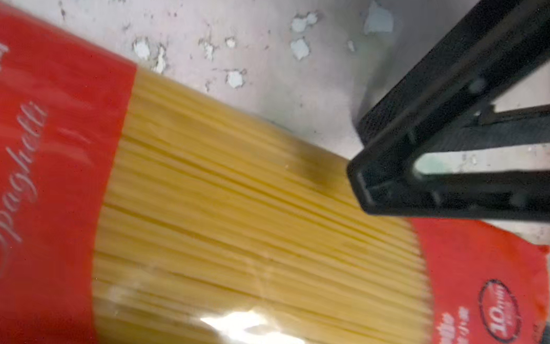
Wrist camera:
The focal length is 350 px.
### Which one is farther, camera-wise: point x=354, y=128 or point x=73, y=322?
Point x=354, y=128

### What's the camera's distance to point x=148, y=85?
About 10.2 centimeters

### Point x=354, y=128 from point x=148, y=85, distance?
About 8.9 centimeters

